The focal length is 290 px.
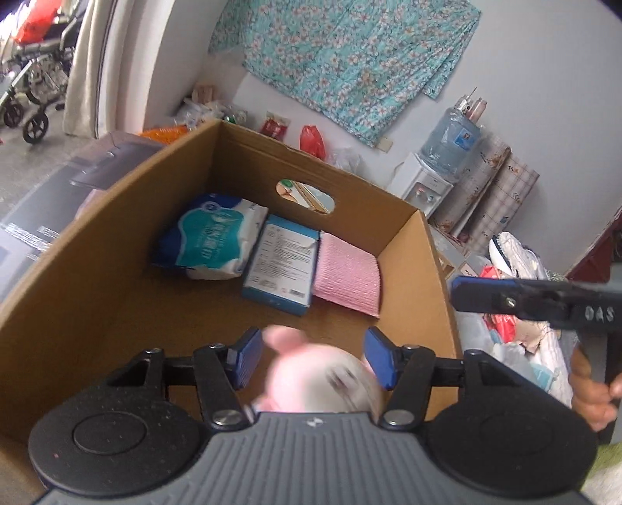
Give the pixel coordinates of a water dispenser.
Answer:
(422, 190)

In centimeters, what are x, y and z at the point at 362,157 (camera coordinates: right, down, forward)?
(32.1, -69.2, 180.4)

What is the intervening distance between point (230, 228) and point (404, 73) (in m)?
1.705

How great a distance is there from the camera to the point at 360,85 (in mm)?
1512

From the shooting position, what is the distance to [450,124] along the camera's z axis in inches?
56.10

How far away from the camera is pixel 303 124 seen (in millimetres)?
1716

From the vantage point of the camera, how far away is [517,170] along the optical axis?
1.484m

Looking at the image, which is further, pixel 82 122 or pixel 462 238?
pixel 462 238

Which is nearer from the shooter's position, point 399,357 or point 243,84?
point 399,357

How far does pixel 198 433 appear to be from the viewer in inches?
2.09

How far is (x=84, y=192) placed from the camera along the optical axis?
0.345m

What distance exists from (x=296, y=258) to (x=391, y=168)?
169.7 cm

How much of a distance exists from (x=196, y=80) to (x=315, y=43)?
0.774 metres

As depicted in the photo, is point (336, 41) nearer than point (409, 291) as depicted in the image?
No

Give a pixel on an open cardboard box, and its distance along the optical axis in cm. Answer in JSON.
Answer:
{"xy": [117, 249], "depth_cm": 19.1}

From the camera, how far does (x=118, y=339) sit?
202 mm

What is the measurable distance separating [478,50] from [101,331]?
82.43 inches

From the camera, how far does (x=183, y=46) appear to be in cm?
110.8

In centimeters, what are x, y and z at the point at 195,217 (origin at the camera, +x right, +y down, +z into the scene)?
(-12.2, -4.7, 28.1)
